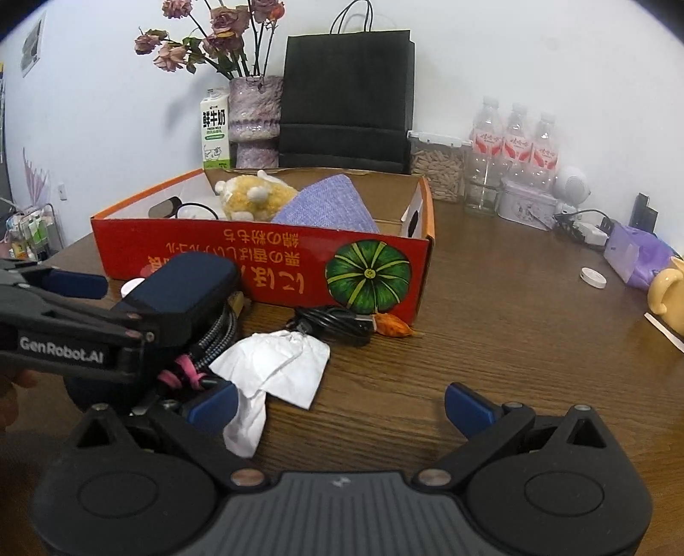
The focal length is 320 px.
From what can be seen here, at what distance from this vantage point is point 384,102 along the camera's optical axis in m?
0.48

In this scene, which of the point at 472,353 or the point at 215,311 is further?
the point at 472,353

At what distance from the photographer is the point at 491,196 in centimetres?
49.9

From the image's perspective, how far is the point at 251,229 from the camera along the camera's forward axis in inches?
8.42

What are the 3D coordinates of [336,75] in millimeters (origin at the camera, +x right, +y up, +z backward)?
(-14, 440, -482)

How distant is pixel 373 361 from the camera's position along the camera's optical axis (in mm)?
208

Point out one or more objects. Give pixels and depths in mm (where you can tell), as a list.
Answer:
- black cable (334, 323)
- crumpled tissue (278, 368): 169 mm

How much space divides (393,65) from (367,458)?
0.59 m

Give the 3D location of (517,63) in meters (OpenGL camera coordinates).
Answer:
(0.358, 0.504, -0.431)

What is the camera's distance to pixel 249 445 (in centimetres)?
14.1

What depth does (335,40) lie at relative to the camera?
0.44m

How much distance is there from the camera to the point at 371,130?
52.0cm

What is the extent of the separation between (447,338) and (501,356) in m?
0.04

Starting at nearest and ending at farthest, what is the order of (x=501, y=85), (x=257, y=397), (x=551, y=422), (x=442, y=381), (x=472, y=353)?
1. (x=551, y=422)
2. (x=257, y=397)
3. (x=442, y=381)
4. (x=472, y=353)
5. (x=501, y=85)

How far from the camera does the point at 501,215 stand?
512 millimetres

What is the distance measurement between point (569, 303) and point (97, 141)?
4.884ft

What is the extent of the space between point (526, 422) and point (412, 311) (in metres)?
0.16

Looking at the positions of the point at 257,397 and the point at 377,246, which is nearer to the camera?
the point at 257,397
